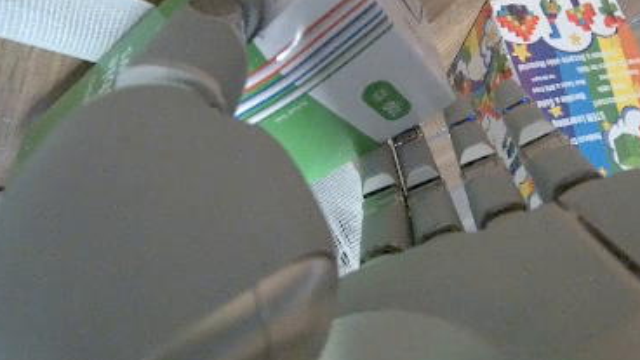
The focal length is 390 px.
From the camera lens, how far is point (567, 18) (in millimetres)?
200

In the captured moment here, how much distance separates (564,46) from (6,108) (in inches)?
12.02

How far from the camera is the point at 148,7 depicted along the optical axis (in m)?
0.175

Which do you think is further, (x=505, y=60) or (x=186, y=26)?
(x=505, y=60)

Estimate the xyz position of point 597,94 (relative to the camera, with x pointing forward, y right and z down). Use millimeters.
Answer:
(188, 152, -43)

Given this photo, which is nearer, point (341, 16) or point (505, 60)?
point (341, 16)

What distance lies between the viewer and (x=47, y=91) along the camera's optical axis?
225 millimetres

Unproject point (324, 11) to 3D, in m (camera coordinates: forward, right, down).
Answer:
(0.106, 0.002, -0.044)

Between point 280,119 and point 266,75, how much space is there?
0.69 inches

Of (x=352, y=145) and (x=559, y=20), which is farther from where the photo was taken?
(x=559, y=20)

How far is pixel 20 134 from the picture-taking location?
262 millimetres

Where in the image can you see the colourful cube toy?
(588,77)

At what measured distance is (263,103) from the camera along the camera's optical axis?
0.130 meters

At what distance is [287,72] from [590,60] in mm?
181

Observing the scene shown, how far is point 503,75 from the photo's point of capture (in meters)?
0.203

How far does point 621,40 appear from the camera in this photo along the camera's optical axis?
19.7cm

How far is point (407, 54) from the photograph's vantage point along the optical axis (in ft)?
0.388
